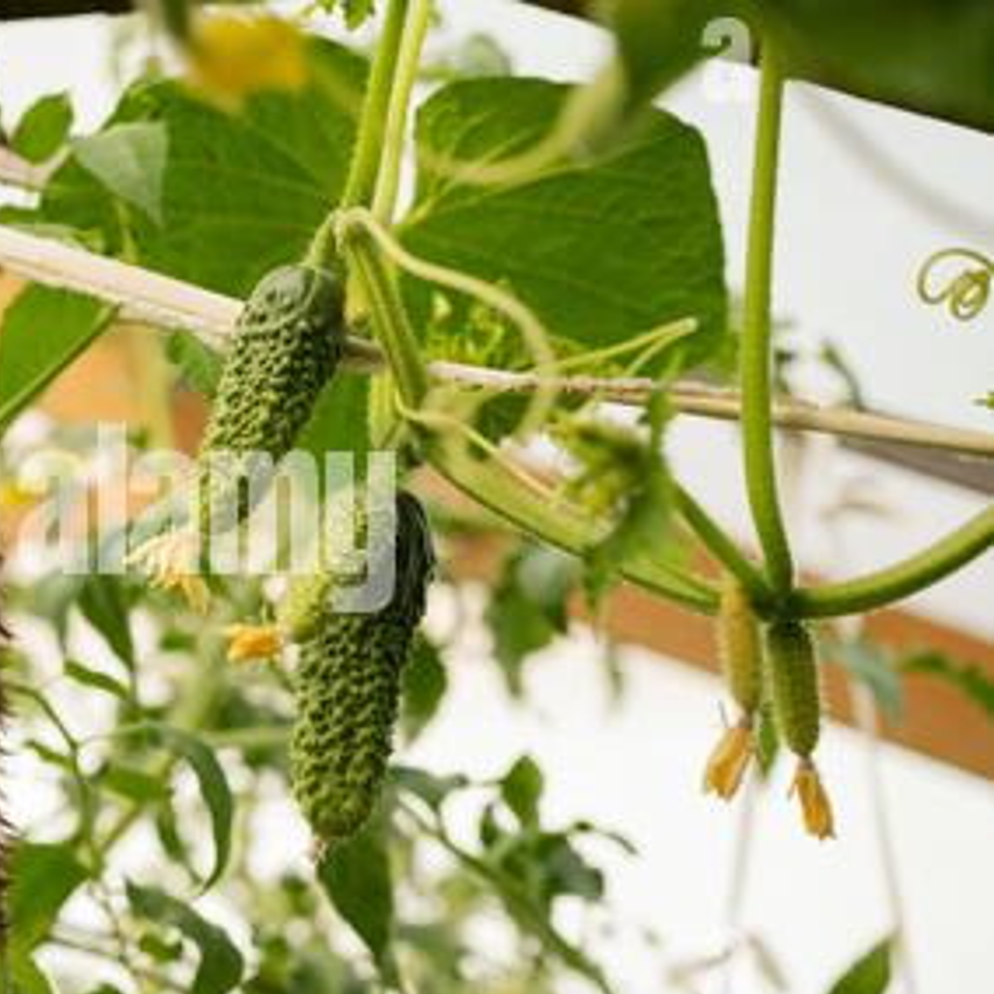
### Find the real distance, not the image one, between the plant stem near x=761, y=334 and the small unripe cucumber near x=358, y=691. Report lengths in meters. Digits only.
0.120

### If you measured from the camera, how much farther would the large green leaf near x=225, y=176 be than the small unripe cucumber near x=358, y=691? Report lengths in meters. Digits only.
0.303

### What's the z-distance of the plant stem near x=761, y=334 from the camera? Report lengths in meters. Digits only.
0.772

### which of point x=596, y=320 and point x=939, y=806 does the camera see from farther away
point x=939, y=806

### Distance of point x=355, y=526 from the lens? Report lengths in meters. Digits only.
0.805

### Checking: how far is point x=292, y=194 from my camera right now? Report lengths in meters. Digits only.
1.105

